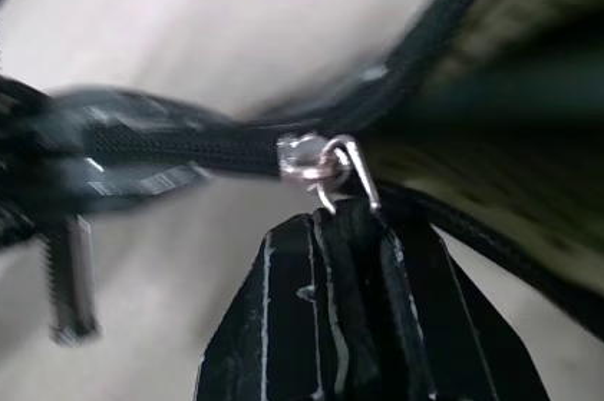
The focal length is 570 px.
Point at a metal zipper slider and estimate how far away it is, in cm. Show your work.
Pixel: (320, 163)
Endpoints: (281, 174), (367, 171)
Size in pixels = √((367 - 281)² + (174 - 171)²) = 86 px
Actual size ≈ 1.3 cm
Distance = focal length · actual size / size in pixels = 570 · 1.3 / 86 = 8.6 cm
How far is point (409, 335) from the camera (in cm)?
6.3
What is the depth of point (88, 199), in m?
0.15
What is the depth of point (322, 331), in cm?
6.2
